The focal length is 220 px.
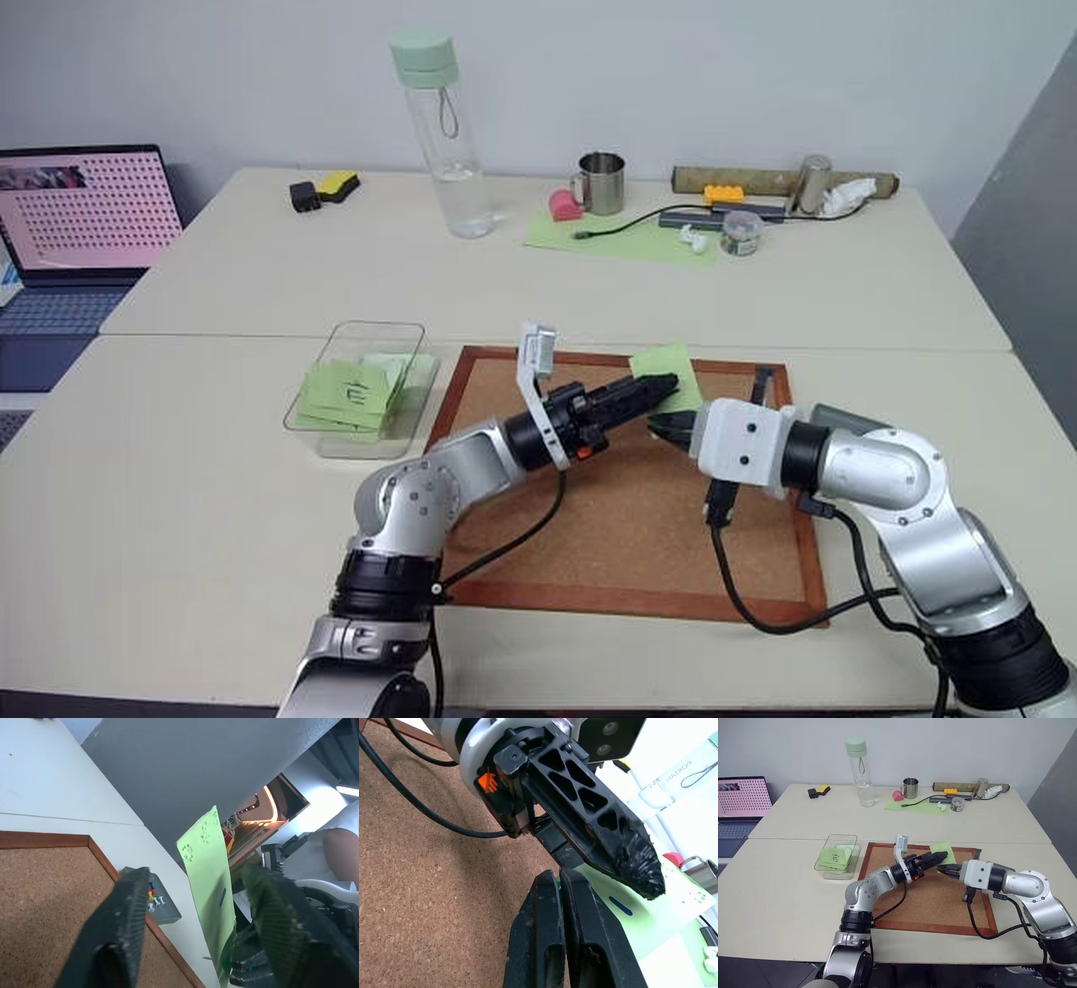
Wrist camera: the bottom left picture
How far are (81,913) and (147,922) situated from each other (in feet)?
0.318

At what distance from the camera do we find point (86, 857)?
0.896ft

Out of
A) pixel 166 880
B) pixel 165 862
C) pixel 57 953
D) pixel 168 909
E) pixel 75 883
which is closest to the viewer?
pixel 57 953

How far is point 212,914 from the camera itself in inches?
3.93

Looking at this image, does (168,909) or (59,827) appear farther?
(168,909)

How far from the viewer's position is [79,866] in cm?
25.0

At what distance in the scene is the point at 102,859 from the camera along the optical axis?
290 mm

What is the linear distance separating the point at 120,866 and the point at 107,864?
6.1 cm

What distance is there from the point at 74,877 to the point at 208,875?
0.182m

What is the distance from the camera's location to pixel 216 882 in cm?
10.5

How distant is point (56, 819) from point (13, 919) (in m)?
0.175

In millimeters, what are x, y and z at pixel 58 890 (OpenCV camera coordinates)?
(-111, 33, 201)

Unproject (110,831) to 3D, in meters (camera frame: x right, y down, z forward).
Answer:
(-0.127, -0.044, 0.410)

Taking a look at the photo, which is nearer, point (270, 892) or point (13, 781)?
point (270, 892)

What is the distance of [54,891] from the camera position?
196 millimetres

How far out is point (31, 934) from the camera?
153 millimetres

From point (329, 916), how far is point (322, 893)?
0.052 ft

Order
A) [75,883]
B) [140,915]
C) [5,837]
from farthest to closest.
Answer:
[75,883] → [5,837] → [140,915]

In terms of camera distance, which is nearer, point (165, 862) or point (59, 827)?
point (59, 827)

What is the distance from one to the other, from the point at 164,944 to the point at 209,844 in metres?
0.207

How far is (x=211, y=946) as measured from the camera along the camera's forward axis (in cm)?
9.7

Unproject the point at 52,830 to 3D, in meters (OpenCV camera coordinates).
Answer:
(-0.156, -0.030, 0.270)

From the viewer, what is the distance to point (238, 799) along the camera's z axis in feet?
2.829
